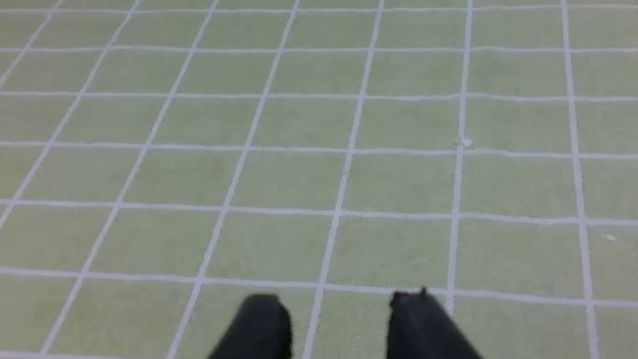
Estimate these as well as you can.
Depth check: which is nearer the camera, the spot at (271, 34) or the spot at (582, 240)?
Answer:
The spot at (582, 240).
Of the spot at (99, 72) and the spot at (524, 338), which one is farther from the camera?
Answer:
The spot at (99, 72).
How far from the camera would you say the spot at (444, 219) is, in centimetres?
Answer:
32.8cm.
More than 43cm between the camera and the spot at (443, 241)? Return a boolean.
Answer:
False
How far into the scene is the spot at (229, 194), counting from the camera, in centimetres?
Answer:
34.9cm.
